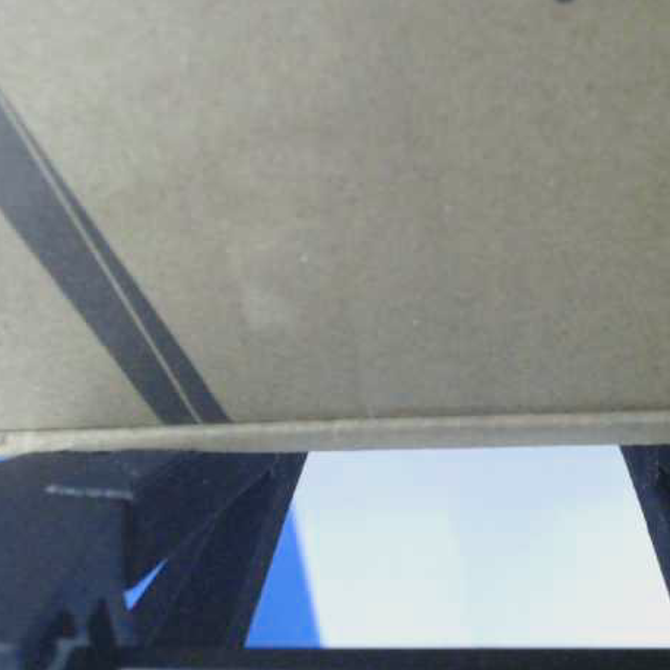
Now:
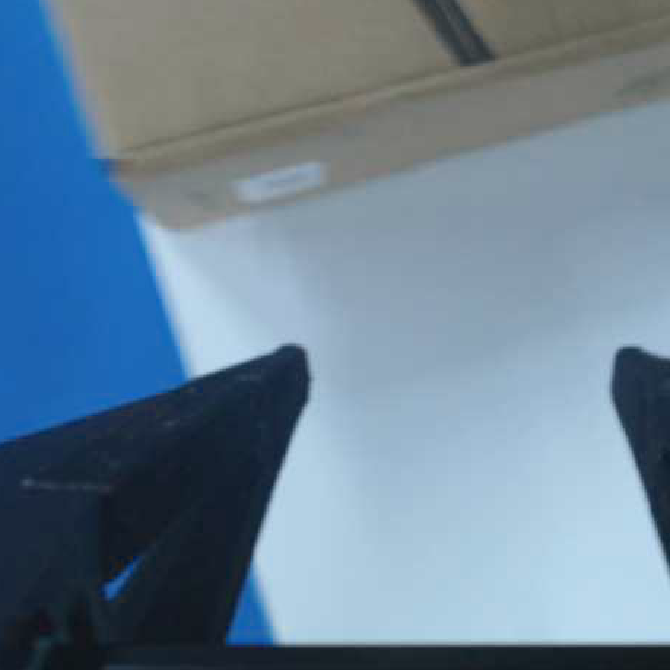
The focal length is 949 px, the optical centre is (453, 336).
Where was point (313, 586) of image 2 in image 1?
[407, 569]
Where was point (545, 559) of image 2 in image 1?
[643, 591]
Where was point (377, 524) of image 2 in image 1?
[481, 529]
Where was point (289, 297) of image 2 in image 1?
hidden
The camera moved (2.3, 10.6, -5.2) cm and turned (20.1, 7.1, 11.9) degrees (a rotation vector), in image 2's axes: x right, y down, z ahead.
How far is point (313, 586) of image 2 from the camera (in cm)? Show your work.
Match in image 1: (407, 569)
Lens distortion: small
Corrected for the turn = (407, 569) rotated by (-20.1, -7.1, -11.9) degrees = (367, 996)
Disparity in y = 996 - 586 = 410 px
Pixels from centre = 996 - 336 = 660 px
Depth = (focal length × move down - pixels from centre × move ahead) / disparity = (949 × 10.6 - 660 × (-5.2)) / 410 = (10059.4 - (-3432)) / 410 = 13491.4 / 410 = 32.9 cm
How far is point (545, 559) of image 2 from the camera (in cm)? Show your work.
Match in image 1: (643, 591)
Lens distortion: small
Corrected for the turn = (643, 591) rotated by (-20.1, -7.1, -11.9) degrees = (637, 947)
Disparity in y = 947 - 559 = 388 px
Pixels from centre = 947 - 336 = 611 px
Depth = (focal length × move down - pixels from centre × move ahead) / disparity = (949 × 10.6 - 611 × (-5.2)) / 388 = (10059.4 - (-3177.2)) / 388 = 13236.6 / 388 = 34.1 cm
